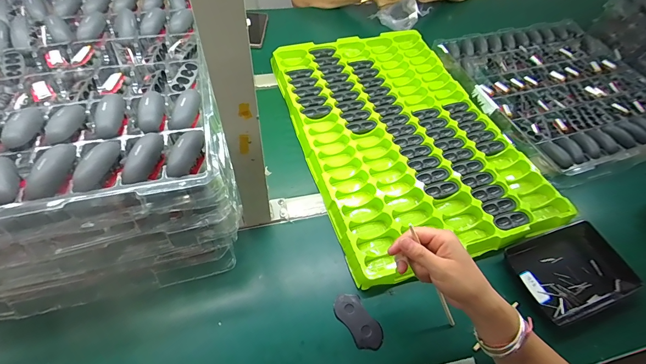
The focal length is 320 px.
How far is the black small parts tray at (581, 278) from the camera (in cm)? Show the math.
Edges: (544, 233), (602, 310)
Physical size ≈ 15.0 cm
Size in pixels = √((602 − 544)² + (310 − 233)²) = 96 px
Distance = focal length × physical size ÷ size in pixels = 320 × 15.0 ÷ 96 = 50.0 cm
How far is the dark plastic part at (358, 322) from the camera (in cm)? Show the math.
Edges: (339, 295), (378, 349)
Physical size ≈ 9.3 cm
Size in pixels = √((378 − 339)² + (349 − 295)²) = 67 px
Distance = focal length × physical size ÷ size in pixels = 320 × 9.3 ÷ 67 = 44.4 cm
